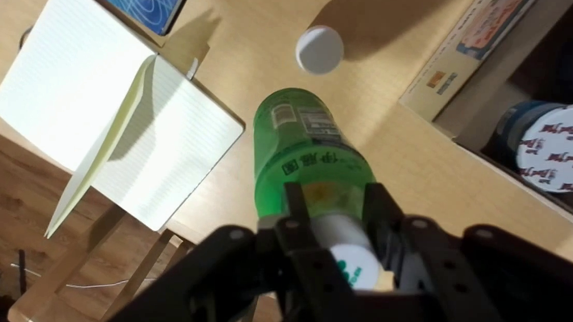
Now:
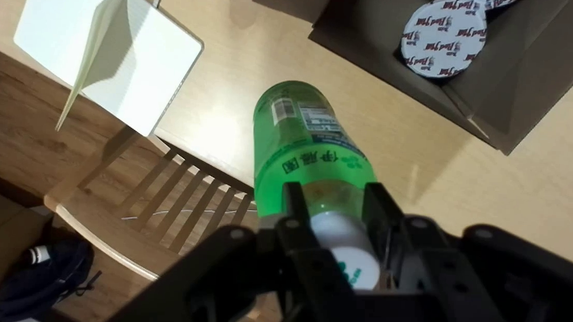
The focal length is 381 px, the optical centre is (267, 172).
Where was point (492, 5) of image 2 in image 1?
out of view
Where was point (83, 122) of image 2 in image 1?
[47, 177]
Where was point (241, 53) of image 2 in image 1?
hidden
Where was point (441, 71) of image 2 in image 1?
[563, 186]
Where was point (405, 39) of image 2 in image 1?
[524, 147]
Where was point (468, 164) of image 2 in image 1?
hidden
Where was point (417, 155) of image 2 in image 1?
hidden
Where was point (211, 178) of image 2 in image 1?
hidden
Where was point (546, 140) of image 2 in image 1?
out of view
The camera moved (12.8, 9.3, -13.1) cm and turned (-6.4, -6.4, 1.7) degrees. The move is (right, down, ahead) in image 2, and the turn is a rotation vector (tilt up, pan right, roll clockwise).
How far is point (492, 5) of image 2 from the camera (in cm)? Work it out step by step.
Match in image 1: out of view, so can't triangulate
Estimated depth: about 45.0 cm
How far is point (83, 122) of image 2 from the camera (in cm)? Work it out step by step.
Match in image 1: (47, 177)
Lens distortion: small
With the camera's turn undone = (47, 177) rotated by (6.4, 6.4, -1.7) degrees = (99, 141)
Parallax in y = 141 - 122 = 19 px
Pixels from centre = 141 - 172 = -31 px
Depth = (focal length * move down - pixels from centre * move ahead) / parallax = (381 * 9.3 - (-31) * (-13.1)) / 19 = (3543.3 - 406.1) / 19 = 3137.2 / 19 = 165.1 cm
